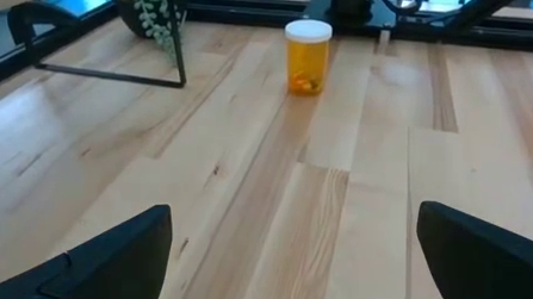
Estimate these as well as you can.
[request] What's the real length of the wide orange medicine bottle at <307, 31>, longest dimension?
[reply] About 75 millimeters, I think.
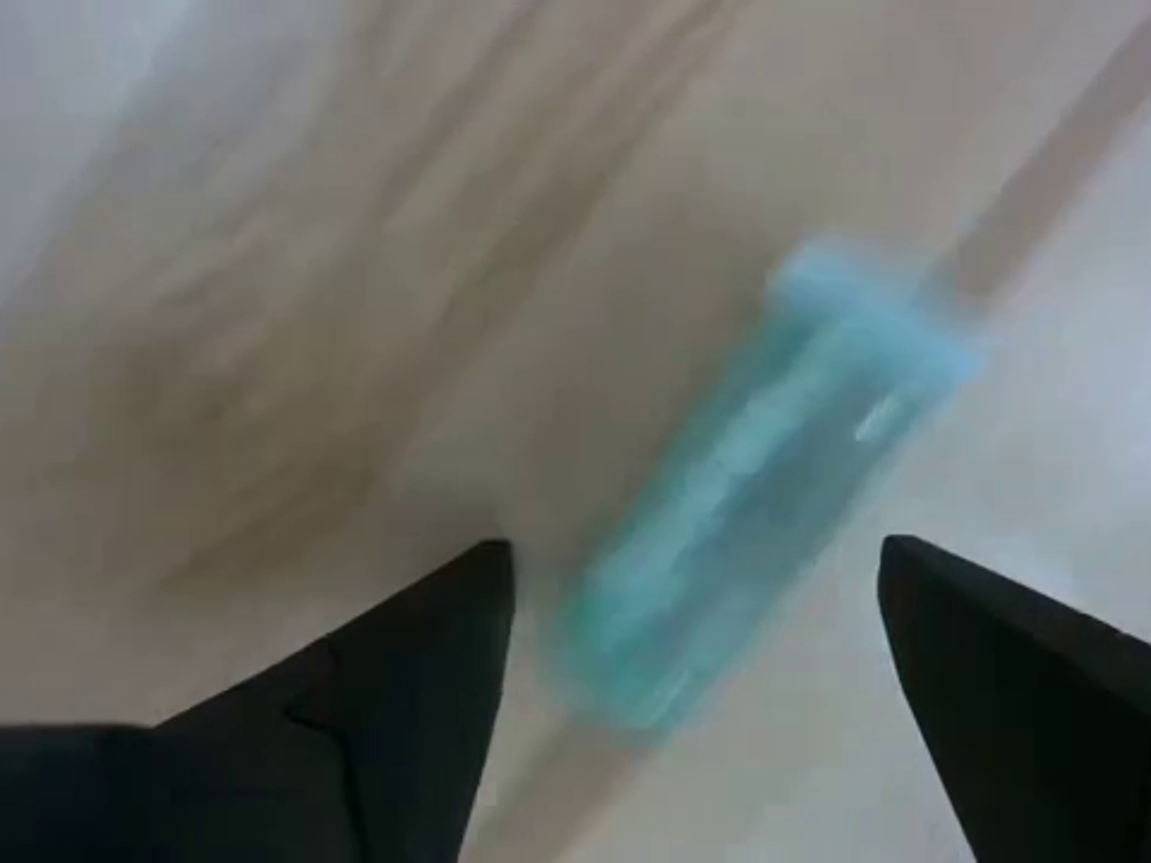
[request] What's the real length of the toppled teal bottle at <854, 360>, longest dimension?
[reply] About 76 millimeters, I think.
